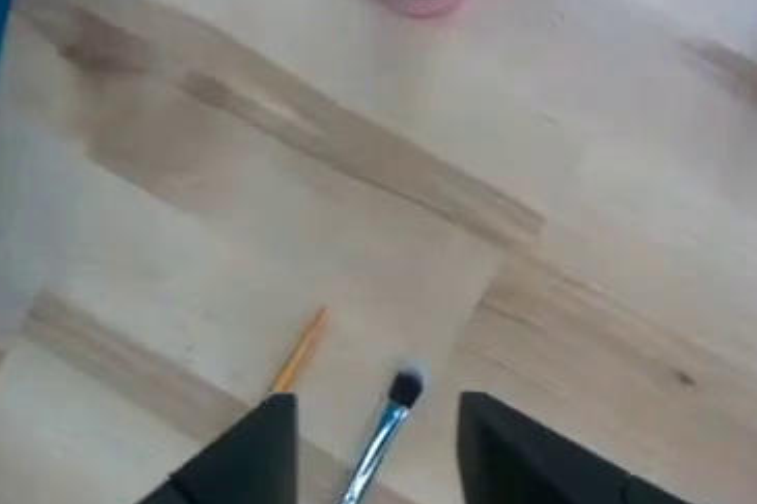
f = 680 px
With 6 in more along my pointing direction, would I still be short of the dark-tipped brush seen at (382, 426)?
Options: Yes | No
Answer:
No
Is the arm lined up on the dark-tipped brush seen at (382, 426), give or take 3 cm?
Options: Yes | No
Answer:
No
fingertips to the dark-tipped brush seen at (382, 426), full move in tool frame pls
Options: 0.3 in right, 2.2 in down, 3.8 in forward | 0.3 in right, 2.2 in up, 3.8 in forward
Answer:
0.3 in right, 2.2 in down, 3.8 in forward
